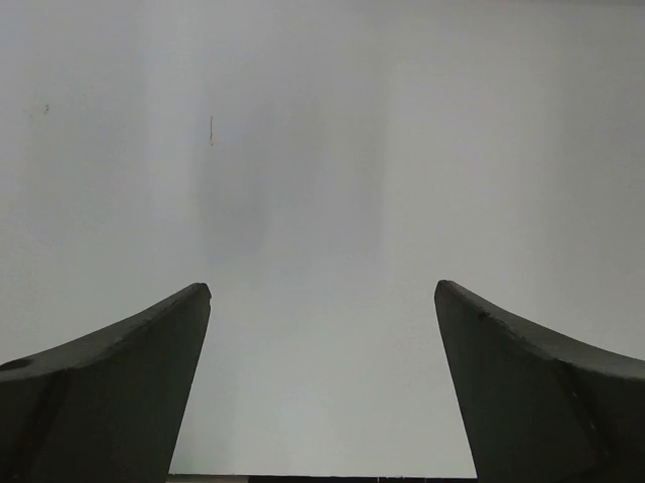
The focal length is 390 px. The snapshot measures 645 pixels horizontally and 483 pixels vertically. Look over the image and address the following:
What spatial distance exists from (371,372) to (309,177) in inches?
7.30

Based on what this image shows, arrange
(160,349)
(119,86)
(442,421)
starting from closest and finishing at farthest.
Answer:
(160,349)
(119,86)
(442,421)

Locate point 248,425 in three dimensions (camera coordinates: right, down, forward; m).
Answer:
(-0.071, 0.166, 0.359)

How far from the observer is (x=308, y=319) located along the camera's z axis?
1.159 feet

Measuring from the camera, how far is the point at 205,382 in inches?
13.92

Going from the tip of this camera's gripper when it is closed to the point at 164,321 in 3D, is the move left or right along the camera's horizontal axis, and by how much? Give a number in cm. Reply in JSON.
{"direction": "left", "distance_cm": 4.3}

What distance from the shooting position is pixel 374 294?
1.162ft

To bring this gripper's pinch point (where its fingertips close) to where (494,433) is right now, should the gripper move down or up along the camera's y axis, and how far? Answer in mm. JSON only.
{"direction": "down", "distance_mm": 30}

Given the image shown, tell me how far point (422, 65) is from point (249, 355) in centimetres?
29.7

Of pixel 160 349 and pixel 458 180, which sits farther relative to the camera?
pixel 458 180

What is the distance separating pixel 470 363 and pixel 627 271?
0.344 metres

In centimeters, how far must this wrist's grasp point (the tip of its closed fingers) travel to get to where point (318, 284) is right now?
20.2

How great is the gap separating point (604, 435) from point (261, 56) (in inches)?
13.58

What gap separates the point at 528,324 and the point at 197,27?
1.131ft

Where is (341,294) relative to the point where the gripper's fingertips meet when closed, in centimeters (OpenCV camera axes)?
(1.5, 2.7, 20.3)

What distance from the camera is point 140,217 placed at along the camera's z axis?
0.338 m

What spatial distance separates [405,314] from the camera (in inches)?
14.06

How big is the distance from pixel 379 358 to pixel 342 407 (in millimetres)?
57

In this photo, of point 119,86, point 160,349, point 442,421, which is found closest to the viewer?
point 160,349

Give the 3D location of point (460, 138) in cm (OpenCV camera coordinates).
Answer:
(11.8, -9.4, 34.5)

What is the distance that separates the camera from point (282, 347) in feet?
1.163

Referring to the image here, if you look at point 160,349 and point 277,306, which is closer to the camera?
point 160,349

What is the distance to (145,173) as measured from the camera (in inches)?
13.19

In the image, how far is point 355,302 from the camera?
354 millimetres

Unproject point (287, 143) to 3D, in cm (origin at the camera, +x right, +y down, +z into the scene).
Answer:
(-3.3, -8.7, 33.9)

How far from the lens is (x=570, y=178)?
1.158 ft
